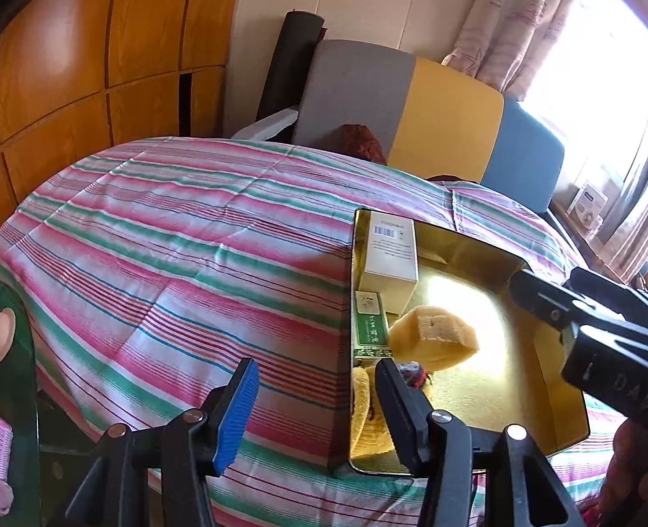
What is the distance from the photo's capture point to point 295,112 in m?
0.93

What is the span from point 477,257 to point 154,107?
1104 millimetres

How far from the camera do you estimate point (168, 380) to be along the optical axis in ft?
0.58

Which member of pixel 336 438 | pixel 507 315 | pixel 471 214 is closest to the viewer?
pixel 336 438

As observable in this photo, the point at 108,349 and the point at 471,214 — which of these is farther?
the point at 471,214

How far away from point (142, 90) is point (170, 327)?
3.090 feet

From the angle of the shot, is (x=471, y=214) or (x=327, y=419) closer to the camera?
(x=327, y=419)

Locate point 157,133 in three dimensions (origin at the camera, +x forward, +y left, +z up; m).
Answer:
(0.830, 0.642, 0.531)

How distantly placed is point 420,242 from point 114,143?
3.099 ft

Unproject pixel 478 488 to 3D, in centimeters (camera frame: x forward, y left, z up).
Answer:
(14.3, -13.9, -18.9)

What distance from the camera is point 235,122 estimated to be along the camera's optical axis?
4.143ft

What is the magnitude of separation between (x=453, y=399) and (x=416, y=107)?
980 millimetres

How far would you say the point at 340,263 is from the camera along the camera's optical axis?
31.7 cm

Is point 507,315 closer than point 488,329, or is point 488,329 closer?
point 488,329

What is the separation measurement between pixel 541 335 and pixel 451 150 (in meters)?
0.84

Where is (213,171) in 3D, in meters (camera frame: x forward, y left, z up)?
(0.439, 0.196, 0.170)

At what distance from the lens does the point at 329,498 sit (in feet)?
0.45

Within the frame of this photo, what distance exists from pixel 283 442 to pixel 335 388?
6.2cm

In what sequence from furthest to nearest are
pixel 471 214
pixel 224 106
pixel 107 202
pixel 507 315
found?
pixel 224 106, pixel 471 214, pixel 107 202, pixel 507 315

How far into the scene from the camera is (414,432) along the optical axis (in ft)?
0.22

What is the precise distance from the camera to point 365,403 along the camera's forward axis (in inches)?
6.03

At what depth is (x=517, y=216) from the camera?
19.68 inches

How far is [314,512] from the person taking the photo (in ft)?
0.42
